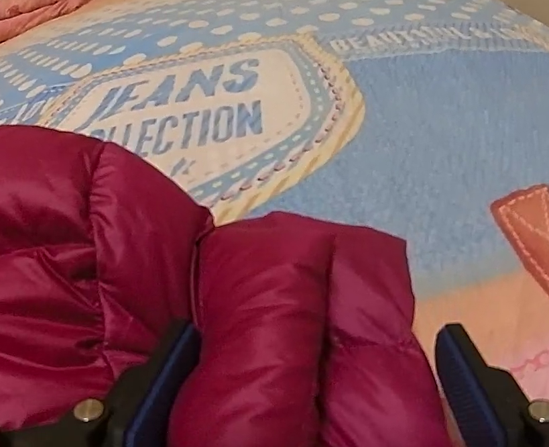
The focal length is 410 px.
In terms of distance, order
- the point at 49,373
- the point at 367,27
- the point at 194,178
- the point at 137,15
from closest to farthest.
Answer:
the point at 49,373 < the point at 194,178 < the point at 367,27 < the point at 137,15

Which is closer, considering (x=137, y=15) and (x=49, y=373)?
(x=49, y=373)

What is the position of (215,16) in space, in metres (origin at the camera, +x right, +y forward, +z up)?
(-0.096, 0.566, 0.313)

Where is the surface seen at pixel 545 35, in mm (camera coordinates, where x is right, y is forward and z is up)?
(389, 459, 278)

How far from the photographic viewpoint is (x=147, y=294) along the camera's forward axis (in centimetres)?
11.7

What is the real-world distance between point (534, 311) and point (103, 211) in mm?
177

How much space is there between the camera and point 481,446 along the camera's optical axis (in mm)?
67

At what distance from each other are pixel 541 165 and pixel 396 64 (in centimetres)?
18.8

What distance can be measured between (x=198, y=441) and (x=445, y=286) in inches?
5.35

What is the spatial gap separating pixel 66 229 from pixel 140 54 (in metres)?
0.44

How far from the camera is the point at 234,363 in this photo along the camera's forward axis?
8.9 centimetres

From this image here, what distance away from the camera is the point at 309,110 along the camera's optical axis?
12.07 inches

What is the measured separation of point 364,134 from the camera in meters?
0.27

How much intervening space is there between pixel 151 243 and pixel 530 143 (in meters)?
0.26

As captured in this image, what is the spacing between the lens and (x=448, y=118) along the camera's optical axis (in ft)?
0.92

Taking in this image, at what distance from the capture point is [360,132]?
10.85 inches

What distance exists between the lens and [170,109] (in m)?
0.34

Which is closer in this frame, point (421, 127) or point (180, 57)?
point (421, 127)

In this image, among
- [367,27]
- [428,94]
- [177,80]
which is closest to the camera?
[428,94]

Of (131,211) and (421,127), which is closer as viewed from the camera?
(131,211)

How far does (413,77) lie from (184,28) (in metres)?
0.36

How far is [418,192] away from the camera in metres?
0.22

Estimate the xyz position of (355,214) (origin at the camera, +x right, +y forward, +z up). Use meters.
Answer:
(0.043, 0.215, 0.005)
